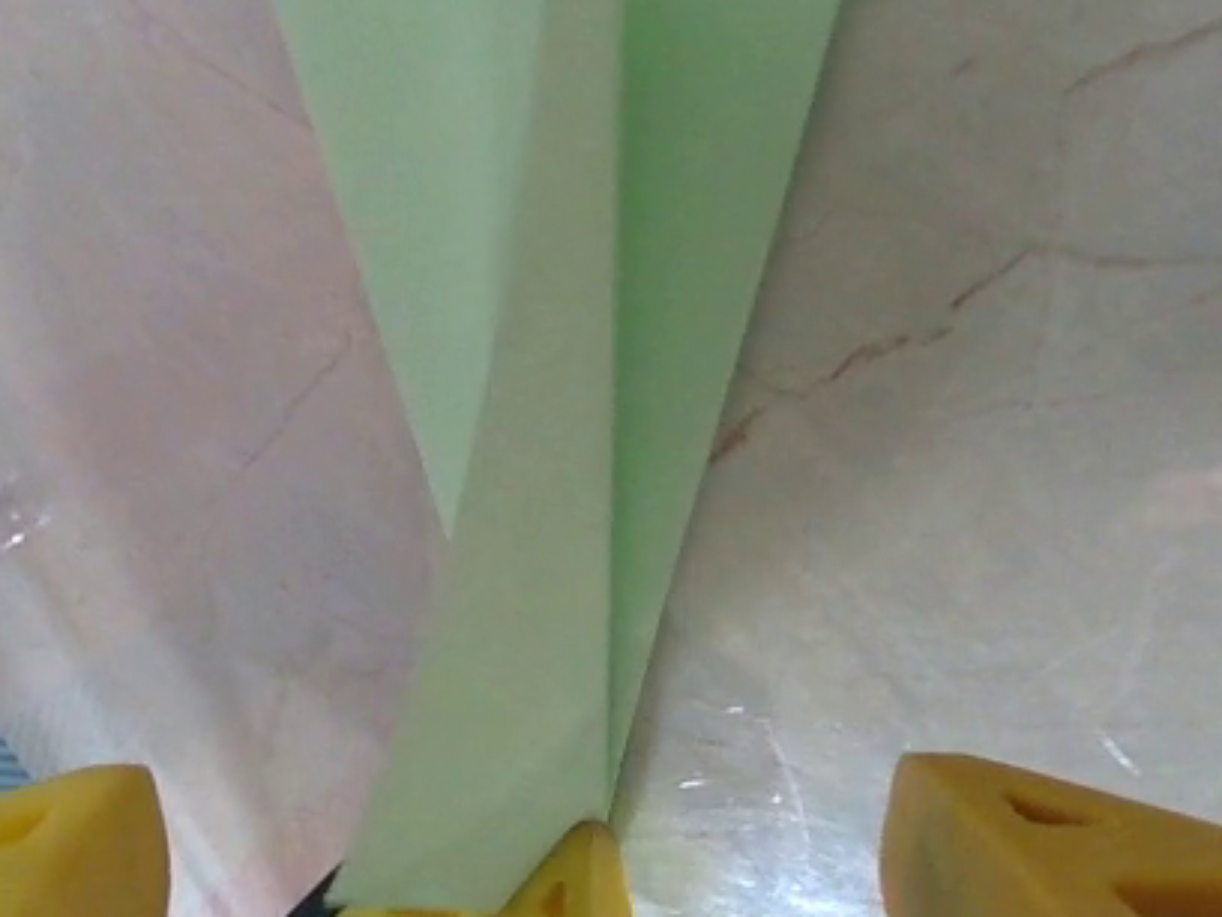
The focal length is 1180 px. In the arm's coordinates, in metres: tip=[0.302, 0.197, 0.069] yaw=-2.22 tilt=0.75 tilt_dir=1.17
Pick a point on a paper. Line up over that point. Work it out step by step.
Paper: pixel (558, 115)
Where the gripper would land: (883, 462)
Offset right in the image: about -0.038 m
Offset up in the image: about 0.032 m
Image right, in the arm's axes = (cos(yaw), sin(yaw)) = (cos(-2.22), sin(-2.22)) = (-0.605, -0.797)
Image up, in the arm's axes = (-sin(yaw), cos(yaw)) = (0.797, -0.605)
Move = offset right * image right + offset up * image up = -0.038 * (-0.605, -0.797) + 0.032 * (0.797, -0.605) = (0.048, 0.011) m
Goal = tip + move = (0.302, 0.197) + (0.048, 0.011) = (0.350, 0.208) m
Length of the move = sqrt(0.048^2 + 0.011^2) = 0.049 m
Lined up before the move (within 0.02 m)? 0.049 >= 0.02, so no
